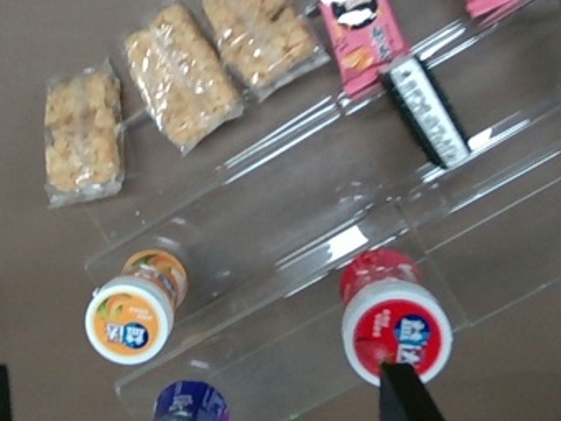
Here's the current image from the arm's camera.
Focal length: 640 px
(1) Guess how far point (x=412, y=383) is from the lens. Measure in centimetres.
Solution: Depth: 12.9 cm.
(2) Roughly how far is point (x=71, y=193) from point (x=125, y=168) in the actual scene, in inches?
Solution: approx 2.6 in
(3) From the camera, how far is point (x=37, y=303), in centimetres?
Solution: About 59.7 cm from the camera.
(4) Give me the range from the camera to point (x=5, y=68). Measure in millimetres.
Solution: Approximately 551 mm.
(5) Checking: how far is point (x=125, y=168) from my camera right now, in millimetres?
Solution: Roughly 564 mm from the viewpoint.
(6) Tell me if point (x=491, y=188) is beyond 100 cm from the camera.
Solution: No.
